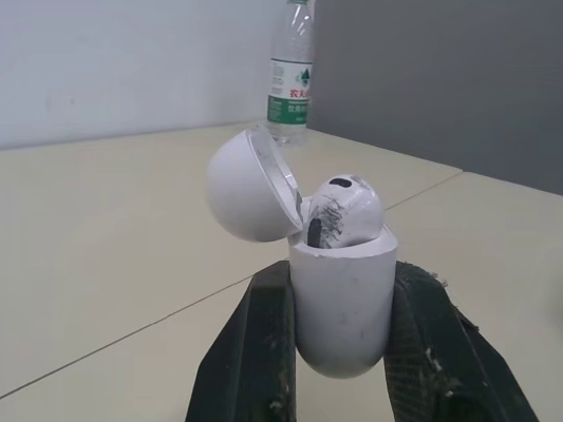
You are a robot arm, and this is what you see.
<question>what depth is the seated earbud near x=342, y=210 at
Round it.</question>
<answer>Roughly 7 cm.</answer>
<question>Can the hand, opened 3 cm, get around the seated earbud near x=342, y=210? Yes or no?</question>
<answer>yes</answer>
